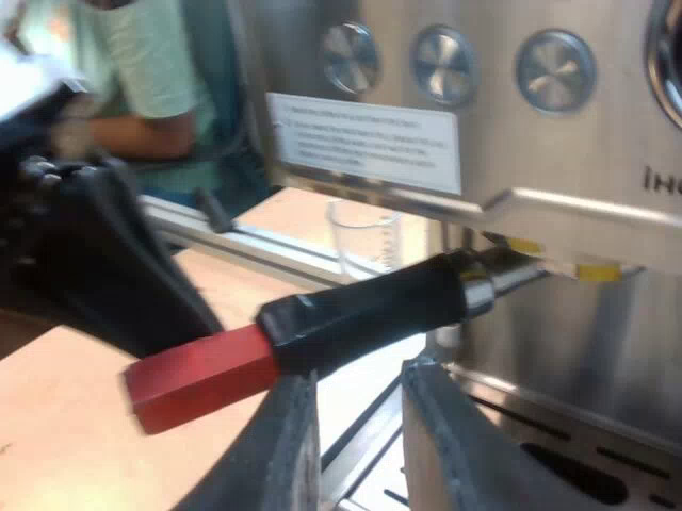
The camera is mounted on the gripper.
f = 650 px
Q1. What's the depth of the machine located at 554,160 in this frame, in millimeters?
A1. 176 mm

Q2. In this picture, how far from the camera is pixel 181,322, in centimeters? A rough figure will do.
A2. 22 cm

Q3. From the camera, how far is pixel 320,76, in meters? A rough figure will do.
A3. 0.21 m

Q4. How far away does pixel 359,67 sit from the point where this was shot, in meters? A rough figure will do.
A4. 0.20 m

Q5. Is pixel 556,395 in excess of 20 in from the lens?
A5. no

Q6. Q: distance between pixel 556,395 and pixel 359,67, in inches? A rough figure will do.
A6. 9 in

